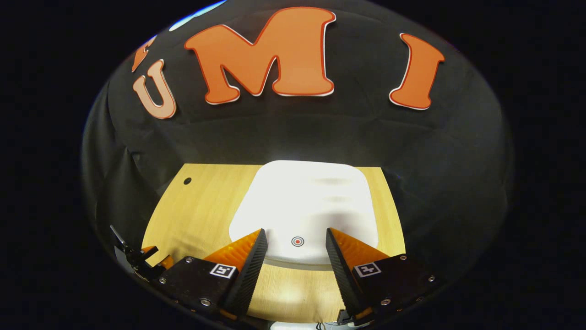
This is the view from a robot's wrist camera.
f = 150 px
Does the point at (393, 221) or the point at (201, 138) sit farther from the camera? the point at (201, 138)
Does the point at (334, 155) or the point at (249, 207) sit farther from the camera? the point at (334, 155)
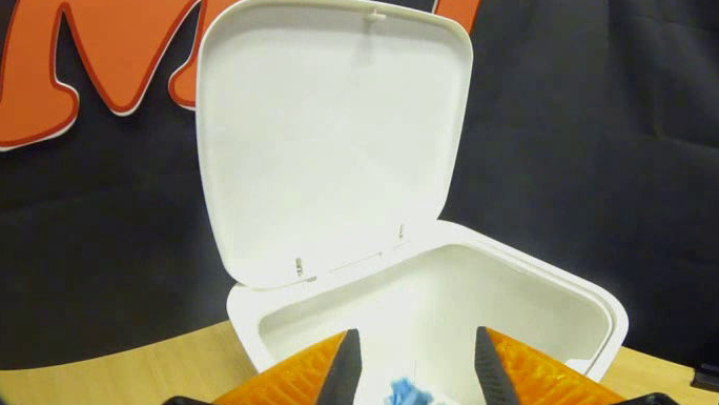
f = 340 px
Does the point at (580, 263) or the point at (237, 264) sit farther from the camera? the point at (580, 263)
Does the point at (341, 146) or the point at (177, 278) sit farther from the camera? the point at (177, 278)
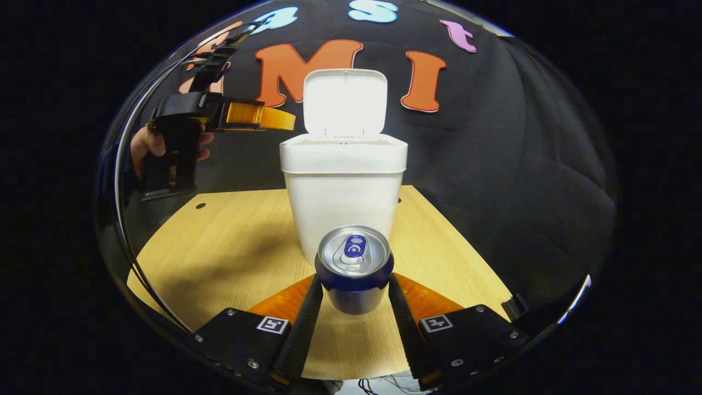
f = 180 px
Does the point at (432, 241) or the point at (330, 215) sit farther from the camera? the point at (432, 241)
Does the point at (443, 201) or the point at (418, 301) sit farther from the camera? the point at (443, 201)
